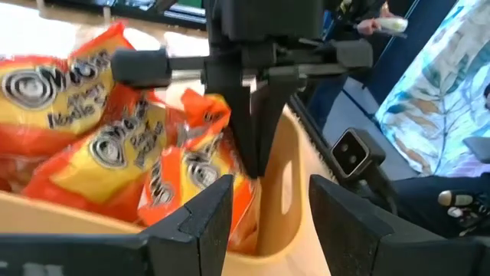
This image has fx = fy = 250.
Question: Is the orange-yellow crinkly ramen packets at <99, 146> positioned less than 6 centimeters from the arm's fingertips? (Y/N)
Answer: N

